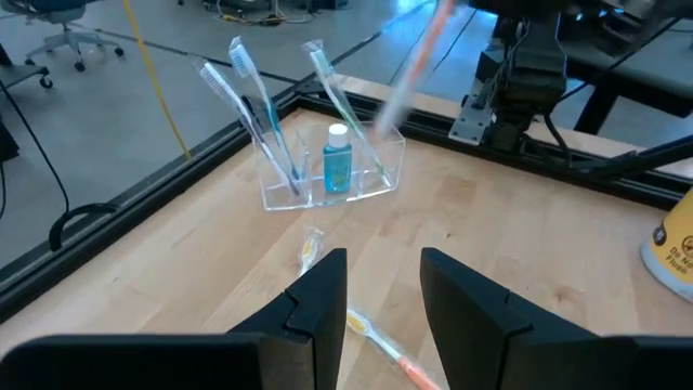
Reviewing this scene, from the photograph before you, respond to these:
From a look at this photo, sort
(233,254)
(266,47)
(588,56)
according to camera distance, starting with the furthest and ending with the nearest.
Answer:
(266,47) > (588,56) > (233,254)

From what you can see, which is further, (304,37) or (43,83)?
(304,37)

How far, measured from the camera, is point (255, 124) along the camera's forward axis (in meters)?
0.413

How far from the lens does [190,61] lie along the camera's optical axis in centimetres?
312.9

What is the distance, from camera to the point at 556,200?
1.582 ft

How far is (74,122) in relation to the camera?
2.239 meters

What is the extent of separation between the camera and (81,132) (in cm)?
215.4

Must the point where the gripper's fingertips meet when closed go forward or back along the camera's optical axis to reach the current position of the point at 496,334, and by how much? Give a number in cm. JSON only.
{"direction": "back", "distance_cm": 4.8}

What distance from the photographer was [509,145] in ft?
1.745

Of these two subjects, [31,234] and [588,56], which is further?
[31,234]

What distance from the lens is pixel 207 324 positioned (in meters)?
0.325

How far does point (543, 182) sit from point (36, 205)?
6.883 ft

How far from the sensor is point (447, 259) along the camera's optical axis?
9.6 cm

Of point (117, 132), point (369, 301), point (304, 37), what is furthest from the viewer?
point (304, 37)

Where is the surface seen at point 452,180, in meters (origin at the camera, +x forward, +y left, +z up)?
(0.509, -0.149, 0.026)

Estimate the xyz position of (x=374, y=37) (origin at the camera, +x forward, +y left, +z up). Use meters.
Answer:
(3.825, -0.273, 1.762)

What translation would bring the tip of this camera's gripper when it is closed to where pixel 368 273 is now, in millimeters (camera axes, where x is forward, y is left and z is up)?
(268, -11, -62)

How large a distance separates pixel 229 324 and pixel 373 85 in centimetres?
56.4

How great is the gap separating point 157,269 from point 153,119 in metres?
2.318

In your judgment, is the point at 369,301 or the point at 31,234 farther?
the point at 31,234

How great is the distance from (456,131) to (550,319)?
54.2 cm

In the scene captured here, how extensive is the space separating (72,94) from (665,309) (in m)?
3.326

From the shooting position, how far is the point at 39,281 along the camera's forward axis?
0.334 m

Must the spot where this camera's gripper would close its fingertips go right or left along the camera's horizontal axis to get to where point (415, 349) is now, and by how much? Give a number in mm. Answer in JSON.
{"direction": "right", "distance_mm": 50}

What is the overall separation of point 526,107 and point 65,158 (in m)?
2.338

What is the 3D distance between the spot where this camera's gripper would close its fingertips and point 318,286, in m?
0.036

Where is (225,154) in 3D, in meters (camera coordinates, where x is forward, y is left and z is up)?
(0.521, 0.183, 0.065)
